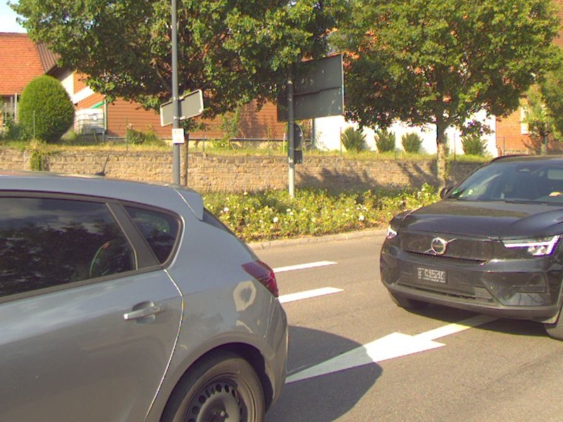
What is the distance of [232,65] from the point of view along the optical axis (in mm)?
15197

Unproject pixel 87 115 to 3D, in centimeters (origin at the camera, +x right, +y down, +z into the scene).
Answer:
(-811, -384, 2537)

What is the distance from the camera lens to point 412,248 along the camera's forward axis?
6107 mm

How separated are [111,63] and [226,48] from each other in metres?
2.91

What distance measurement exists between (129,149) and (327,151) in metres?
10.4

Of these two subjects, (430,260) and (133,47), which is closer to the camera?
(430,260)

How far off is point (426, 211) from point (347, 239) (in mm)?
6675

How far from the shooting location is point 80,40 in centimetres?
1263

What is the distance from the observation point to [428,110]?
1959 cm

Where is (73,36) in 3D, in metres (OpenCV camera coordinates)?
(-4.34, -3.50, 12.54)

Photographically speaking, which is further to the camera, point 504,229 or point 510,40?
point 510,40

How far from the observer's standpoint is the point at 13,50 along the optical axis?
40395 millimetres

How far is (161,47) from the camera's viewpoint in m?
14.4

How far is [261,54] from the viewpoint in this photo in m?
12.8

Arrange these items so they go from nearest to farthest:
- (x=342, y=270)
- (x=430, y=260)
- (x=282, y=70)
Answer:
(x=430, y=260) → (x=342, y=270) → (x=282, y=70)

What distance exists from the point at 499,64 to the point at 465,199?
14.0m

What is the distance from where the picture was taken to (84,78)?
608 inches

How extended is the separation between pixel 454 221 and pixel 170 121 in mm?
7039

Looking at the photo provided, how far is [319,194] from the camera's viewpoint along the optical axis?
16.8 m

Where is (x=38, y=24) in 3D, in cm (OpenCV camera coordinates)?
(-530, -391, 1302)

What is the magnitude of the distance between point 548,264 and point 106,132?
23022 mm

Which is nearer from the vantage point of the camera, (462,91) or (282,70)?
(282,70)

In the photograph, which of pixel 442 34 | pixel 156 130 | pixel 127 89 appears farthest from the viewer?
pixel 156 130
